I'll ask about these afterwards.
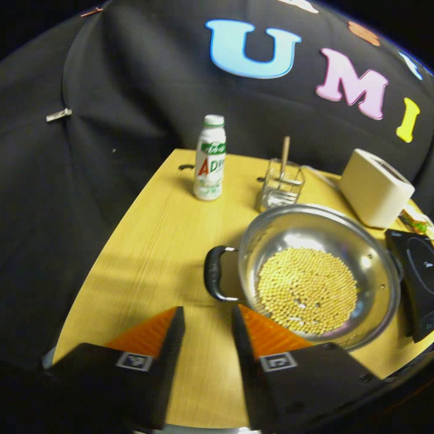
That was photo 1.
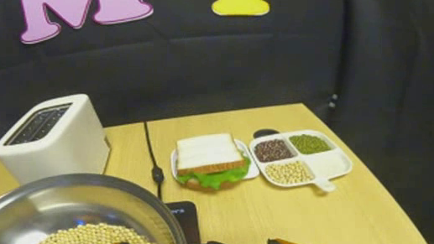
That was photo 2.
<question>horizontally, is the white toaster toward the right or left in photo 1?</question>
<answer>right</answer>
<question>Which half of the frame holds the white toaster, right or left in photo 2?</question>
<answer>left</answer>
